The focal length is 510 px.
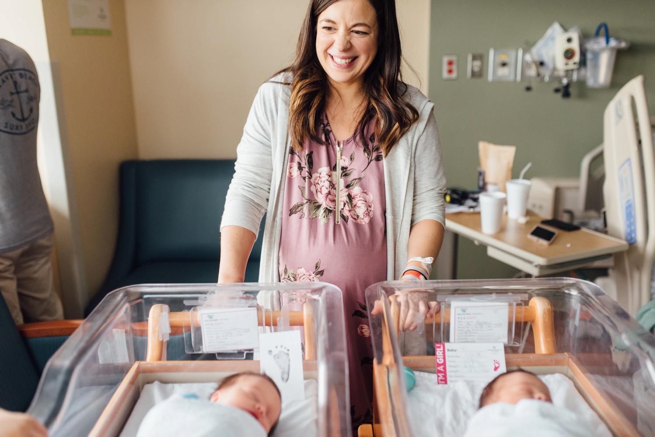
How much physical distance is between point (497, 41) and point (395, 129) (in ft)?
7.09

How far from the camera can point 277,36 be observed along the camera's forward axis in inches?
115

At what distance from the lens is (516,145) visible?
3.28m

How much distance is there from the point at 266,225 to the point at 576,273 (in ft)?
6.21

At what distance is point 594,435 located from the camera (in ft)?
2.41

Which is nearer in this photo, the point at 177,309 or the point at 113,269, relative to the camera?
the point at 177,309

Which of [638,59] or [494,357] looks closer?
[494,357]

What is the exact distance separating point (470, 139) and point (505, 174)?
2.09 ft

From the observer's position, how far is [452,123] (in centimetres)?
321

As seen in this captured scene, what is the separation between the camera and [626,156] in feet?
6.98

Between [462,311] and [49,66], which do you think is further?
[49,66]

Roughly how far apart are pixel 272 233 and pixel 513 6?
247 cm

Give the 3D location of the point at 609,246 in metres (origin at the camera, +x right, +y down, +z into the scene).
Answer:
(1.16, 0.12, 2.09)

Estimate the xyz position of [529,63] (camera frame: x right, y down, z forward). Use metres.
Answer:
(1.23, -0.95, 3.11)

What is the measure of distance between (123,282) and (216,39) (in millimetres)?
1442

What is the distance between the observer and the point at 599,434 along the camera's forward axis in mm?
758

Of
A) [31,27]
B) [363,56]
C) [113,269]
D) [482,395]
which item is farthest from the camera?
[113,269]

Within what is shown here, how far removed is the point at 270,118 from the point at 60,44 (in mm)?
1445

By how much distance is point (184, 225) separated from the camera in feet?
9.09

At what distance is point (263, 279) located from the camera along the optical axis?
138 cm

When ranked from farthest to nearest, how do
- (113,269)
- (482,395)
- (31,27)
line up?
(113,269), (31,27), (482,395)

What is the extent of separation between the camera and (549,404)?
30.1 inches

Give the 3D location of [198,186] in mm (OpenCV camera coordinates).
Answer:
(-709, -175, 2775)
